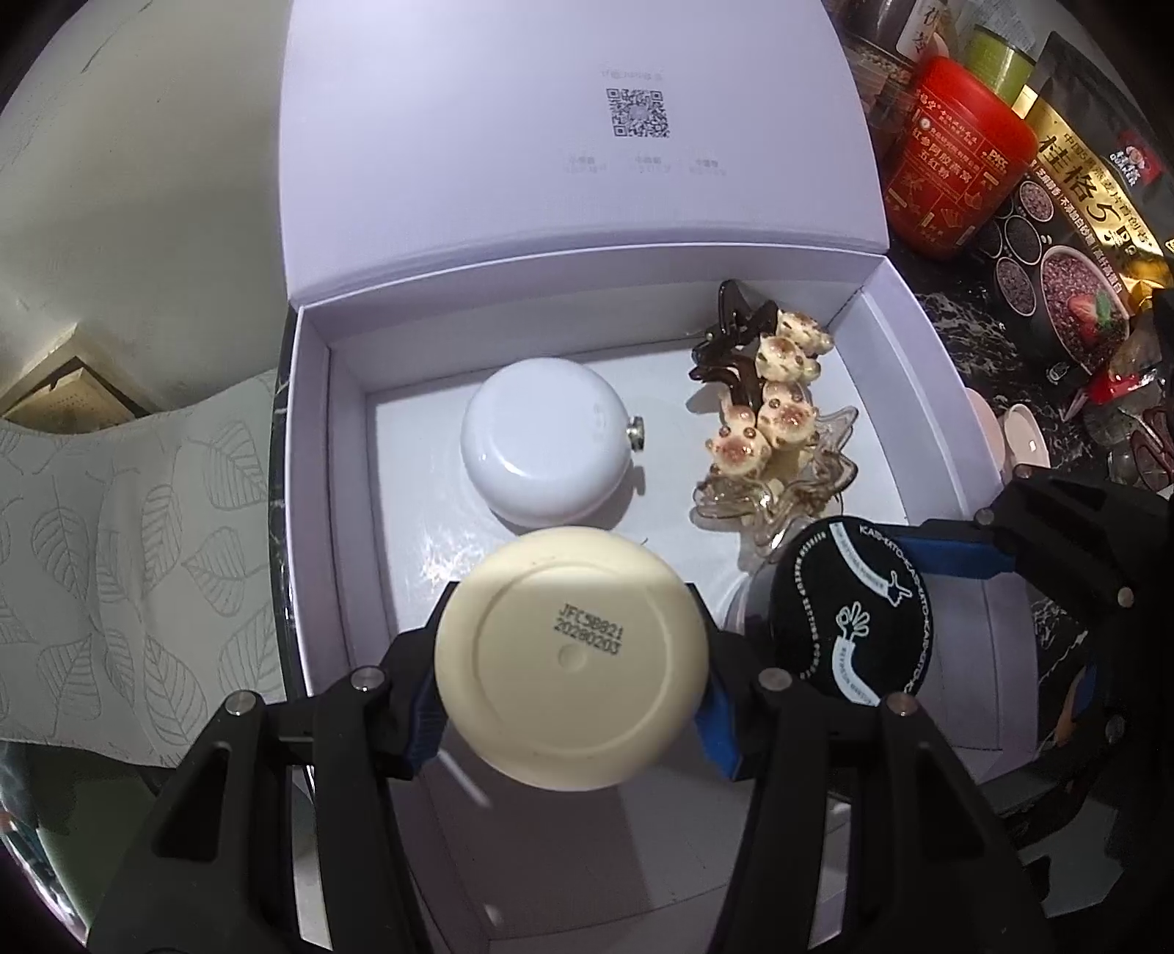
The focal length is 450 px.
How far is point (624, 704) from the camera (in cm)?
7.1
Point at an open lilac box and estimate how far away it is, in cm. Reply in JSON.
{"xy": [932, 382], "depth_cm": 13.6}
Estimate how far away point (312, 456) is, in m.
0.109
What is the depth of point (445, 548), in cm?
14.3
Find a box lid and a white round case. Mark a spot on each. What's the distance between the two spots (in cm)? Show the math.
Box lid: pixel (573, 132), depth ≈ 10.4 cm
White round case: pixel (547, 452), depth ≈ 11.8 cm
Difference across the image ≈ 9.4 cm
Depth difference = 11.8 - 10.4 = 1.4 cm
Distance = √(difference across the image² + depth difference²) = √(9.4² + 1.4²) = 9.5 cm
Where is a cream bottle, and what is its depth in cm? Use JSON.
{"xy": [573, 657], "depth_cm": 7.5}
